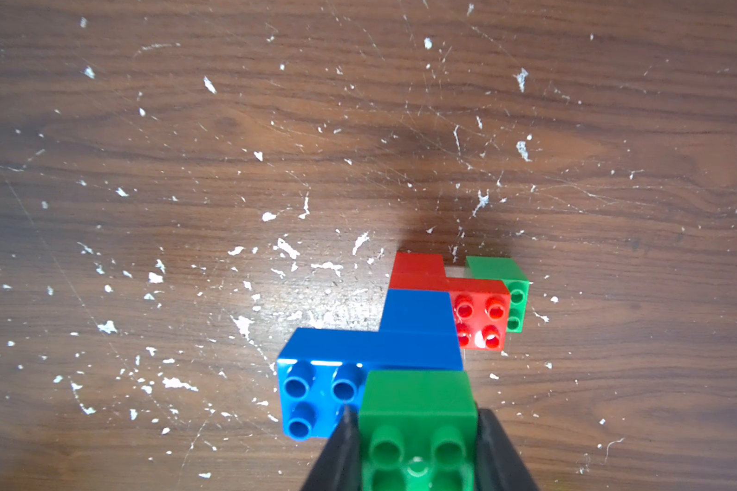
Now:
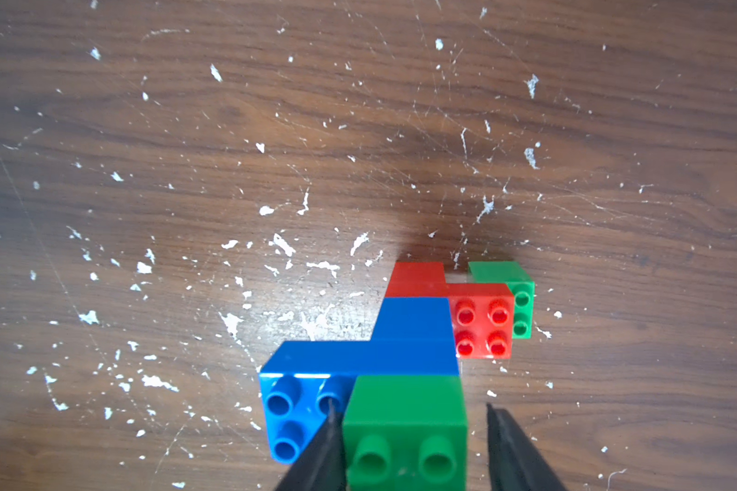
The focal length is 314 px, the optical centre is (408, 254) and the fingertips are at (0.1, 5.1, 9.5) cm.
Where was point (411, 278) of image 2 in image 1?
[413, 270]
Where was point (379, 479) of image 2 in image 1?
[392, 467]
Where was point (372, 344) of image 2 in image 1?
[380, 334]
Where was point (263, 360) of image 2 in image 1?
[275, 356]
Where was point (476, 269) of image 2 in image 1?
[474, 264]
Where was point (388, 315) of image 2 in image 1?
[394, 307]
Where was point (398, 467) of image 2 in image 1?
[411, 455]
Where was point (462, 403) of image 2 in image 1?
[468, 390]
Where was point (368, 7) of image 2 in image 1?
[356, 10]
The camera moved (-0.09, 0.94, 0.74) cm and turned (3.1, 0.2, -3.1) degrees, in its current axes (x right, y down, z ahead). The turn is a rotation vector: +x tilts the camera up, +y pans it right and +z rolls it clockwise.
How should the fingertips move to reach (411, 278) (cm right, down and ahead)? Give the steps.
Same point in image 1: (413, 270)
Lens distortion: small
Corrected for the turn = (413, 270) rotated by (-3.1, -0.2, 3.1) degrees = (411, 287)
Disparity in y = 287 − 278 = 9 px, too small to triangulate
Depth by eye ≈ 17.9 cm
Right of the camera = (x − centre x) × depth ÷ focal length = (411 − 408) × 17.9 ÷ 314 = 0.2 cm
Down from the camera = (y − centre y) × depth ÷ focal length = (278 − 254) × 17.9 ÷ 314 = 1.4 cm
Offset = (right, down, depth) − fingertips = (0.2, 1.4, 17.9) − (0.1, 5.1, 9.5) = (0.1, -3.7, 8.4) cm
Is that point where the fingertips would close? no
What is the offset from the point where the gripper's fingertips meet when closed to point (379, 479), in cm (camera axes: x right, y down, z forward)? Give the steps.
Same point in image 1: (392, 467)
Lens distortion: small, but non-square pixels can throw off triangulation
Depth by eye ≈ 7.5 cm
Right of the camera ≈ -0.7 cm
Down from the camera ≈ 5.1 cm
Offset = (right, down, depth) − fingertips = (-0.7, 5.1, 7.5) − (0.1, 5.1, 9.5) = (-0.8, 0.0, -2.0) cm
Is that point where the fingertips would close? yes
